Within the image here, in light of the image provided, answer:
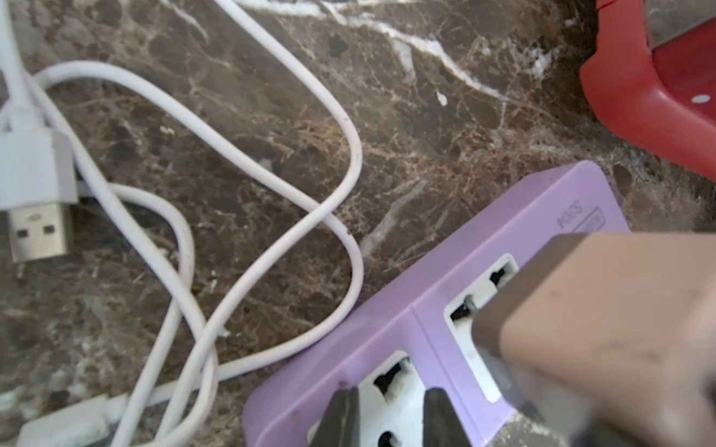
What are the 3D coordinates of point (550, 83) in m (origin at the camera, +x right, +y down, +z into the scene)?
(0.102, -0.069, 0.181)

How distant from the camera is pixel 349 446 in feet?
0.254

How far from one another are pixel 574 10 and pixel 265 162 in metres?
0.192

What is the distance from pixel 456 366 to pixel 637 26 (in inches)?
6.37

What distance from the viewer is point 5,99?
10.8 cm

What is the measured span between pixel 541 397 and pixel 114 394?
0.371 ft

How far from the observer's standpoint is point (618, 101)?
0.159 metres

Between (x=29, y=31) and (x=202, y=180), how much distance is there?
0.199 feet

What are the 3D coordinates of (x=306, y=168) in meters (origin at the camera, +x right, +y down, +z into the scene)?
(-0.018, -0.019, 0.135)

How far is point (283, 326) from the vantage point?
128 mm

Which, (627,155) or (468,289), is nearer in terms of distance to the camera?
(468,289)

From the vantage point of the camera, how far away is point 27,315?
107 mm

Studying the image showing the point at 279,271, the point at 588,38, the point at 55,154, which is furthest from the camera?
the point at 588,38

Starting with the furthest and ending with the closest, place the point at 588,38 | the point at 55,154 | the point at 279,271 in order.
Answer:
the point at 588,38 → the point at 279,271 → the point at 55,154

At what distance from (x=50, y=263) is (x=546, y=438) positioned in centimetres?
19.3

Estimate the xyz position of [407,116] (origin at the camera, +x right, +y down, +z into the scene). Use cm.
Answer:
(2.2, -4.3, 15.0)

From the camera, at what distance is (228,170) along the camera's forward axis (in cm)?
12.6

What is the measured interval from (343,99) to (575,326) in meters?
0.109

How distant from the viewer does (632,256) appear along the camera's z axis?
0.073 m

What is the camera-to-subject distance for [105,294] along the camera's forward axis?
0.113 metres

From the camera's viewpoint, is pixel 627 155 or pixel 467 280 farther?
pixel 627 155

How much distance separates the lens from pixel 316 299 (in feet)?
0.433

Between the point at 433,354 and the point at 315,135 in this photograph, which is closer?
the point at 433,354
